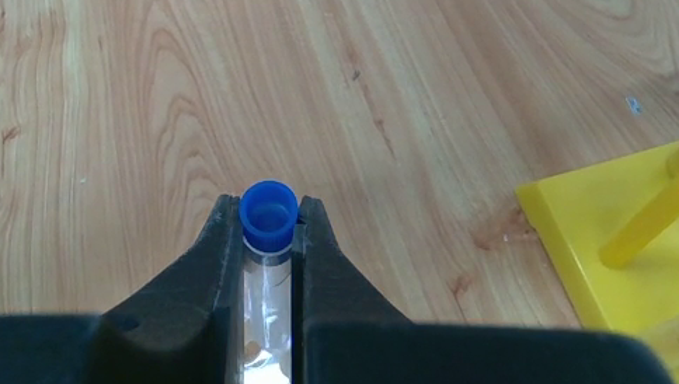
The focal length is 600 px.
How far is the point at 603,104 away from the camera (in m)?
0.262

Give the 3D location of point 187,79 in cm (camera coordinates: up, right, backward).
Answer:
(5.3, -7.1, -27.5)

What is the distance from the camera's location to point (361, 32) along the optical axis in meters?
0.282

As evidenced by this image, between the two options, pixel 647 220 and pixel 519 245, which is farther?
pixel 519 245

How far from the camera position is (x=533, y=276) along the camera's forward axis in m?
0.233

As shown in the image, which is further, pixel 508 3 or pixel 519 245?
pixel 508 3

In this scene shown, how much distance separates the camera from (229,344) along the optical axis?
0.230ft

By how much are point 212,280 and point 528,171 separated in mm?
186

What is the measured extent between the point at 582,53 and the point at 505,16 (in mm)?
39

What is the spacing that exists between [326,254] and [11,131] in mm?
223

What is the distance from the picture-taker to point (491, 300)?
0.230 metres

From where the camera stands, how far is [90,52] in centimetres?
28.4

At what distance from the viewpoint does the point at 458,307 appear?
0.229 meters

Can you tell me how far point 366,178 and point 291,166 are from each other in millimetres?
32

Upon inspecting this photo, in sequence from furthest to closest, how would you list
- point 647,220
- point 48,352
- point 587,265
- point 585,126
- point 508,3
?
point 508,3 → point 585,126 → point 587,265 → point 647,220 → point 48,352

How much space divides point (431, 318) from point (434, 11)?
0.145 meters

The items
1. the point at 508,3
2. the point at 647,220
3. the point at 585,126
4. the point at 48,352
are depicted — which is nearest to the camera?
the point at 48,352

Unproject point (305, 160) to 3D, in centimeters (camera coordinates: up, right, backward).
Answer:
(1.4, -1.5, -25.6)

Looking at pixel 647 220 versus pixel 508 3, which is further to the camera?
pixel 508 3

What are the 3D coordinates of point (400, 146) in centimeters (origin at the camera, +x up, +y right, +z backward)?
(2.0, 2.5, -25.7)

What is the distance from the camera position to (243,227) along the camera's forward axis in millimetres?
121

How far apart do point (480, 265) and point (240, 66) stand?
0.452ft

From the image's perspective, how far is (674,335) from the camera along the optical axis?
0.187 m
